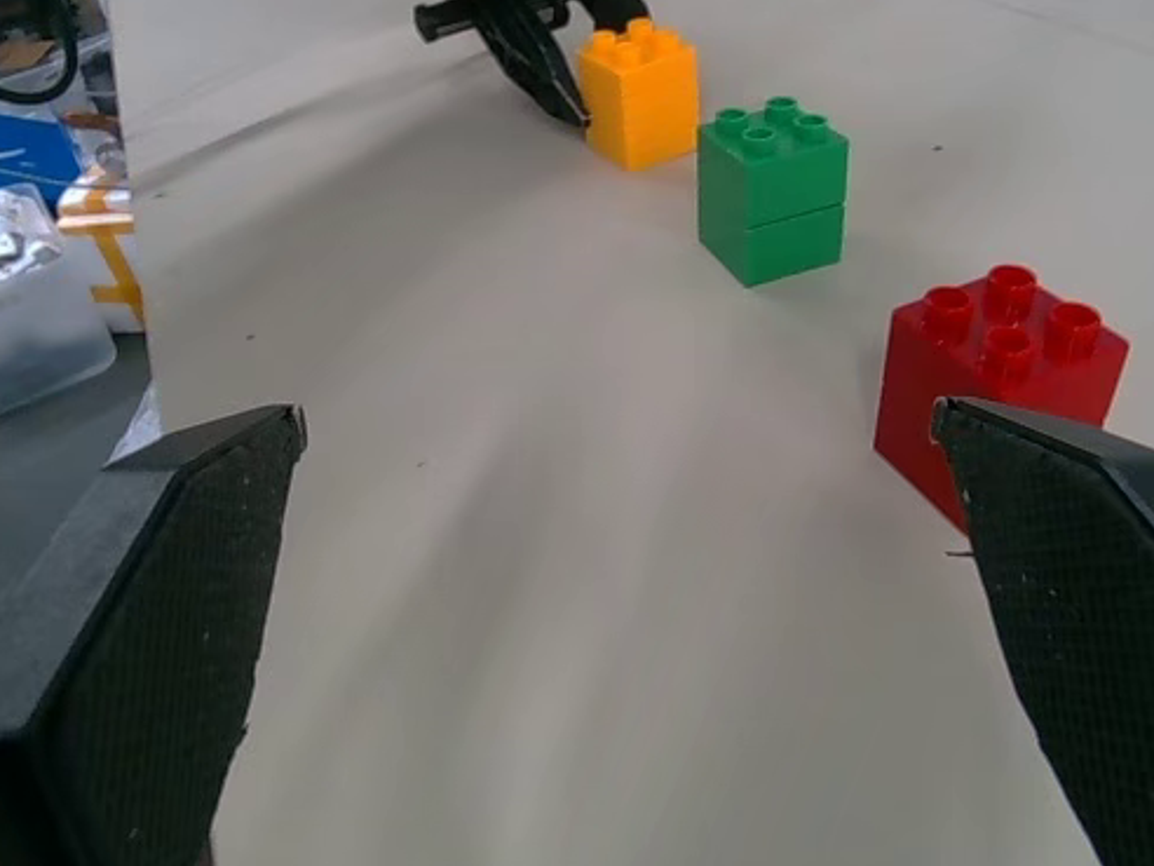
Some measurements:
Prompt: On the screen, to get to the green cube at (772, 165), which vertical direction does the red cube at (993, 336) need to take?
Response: up

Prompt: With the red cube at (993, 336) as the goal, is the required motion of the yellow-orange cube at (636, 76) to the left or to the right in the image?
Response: right

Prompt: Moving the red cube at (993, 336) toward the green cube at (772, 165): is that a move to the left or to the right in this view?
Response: left

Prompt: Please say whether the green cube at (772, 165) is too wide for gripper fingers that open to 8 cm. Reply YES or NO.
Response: NO

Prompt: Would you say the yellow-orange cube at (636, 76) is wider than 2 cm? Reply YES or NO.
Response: YES

